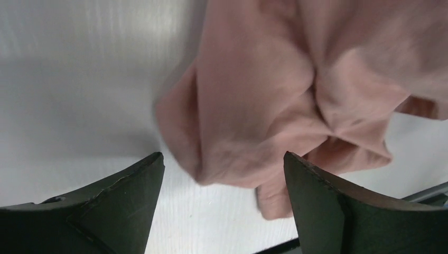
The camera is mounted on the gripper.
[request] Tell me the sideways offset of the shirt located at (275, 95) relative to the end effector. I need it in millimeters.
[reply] Right 27 mm
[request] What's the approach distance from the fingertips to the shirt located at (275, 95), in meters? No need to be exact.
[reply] Roughly 0.01 m
